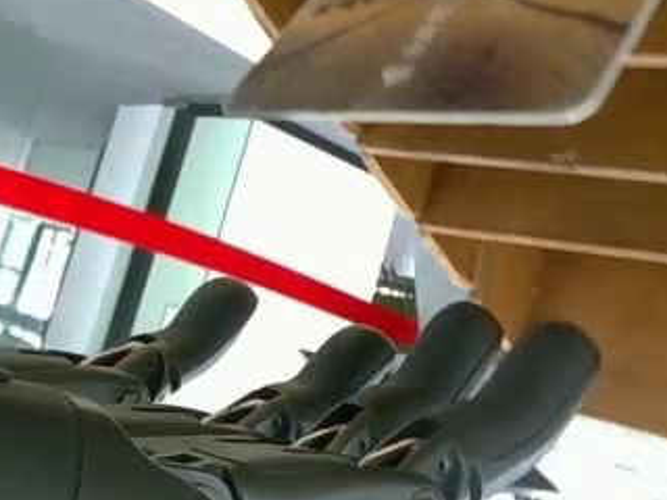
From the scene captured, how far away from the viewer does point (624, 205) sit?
6.69 inches

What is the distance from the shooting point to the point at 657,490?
6.45m

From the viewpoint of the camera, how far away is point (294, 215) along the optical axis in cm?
388.0

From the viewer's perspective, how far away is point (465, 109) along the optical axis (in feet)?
0.32

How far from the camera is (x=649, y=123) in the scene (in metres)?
0.14

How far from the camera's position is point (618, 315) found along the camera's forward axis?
0.22 metres

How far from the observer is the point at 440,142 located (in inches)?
6.63

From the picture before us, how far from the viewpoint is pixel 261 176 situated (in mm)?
3727
